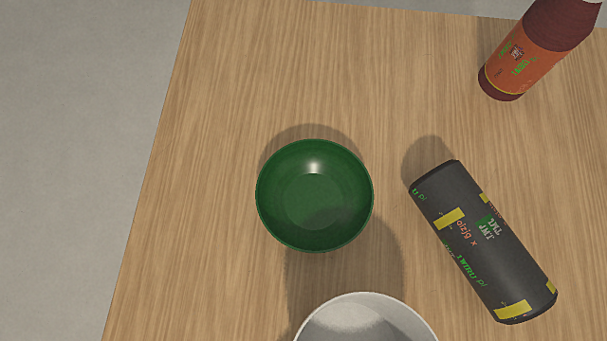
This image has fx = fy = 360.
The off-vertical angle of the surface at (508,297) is 48 degrees.
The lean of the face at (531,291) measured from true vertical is 85 degrees.
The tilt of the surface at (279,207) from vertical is 59 degrees.
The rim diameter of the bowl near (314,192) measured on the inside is 10.1 centimetres.
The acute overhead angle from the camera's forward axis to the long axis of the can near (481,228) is 32 degrees.
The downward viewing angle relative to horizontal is 70 degrees.
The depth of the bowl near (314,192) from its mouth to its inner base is 2.8 centimetres.
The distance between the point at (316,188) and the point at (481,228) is 14.5 centimetres.
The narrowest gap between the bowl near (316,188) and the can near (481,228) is 3.4 centimetres.
